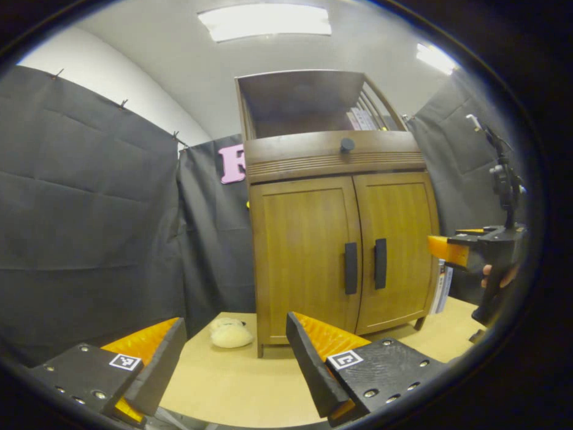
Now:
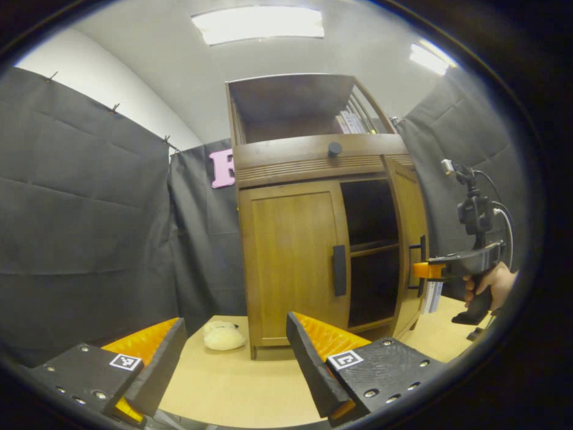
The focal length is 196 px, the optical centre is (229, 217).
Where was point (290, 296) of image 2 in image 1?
[300, 294]
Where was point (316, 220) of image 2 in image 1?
[327, 216]
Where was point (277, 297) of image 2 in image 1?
[286, 295]
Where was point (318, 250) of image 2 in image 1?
[329, 247]
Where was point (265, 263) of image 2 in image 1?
[275, 259]
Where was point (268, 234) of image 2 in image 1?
[278, 230]
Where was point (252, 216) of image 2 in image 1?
[263, 212]
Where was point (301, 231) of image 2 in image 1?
[312, 227]
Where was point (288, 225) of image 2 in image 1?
[298, 221]
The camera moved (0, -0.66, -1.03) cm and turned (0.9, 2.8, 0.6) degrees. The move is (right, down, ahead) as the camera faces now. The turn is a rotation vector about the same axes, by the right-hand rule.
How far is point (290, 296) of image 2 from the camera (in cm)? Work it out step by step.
In image 1: (300, 294)
Lens distortion: too large to triangulate
Depth by eye ≈ 42.5 cm
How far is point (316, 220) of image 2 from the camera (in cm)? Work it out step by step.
In image 1: (327, 216)
Lens distortion: too large to triangulate
Depth by eye ≈ 43.1 cm
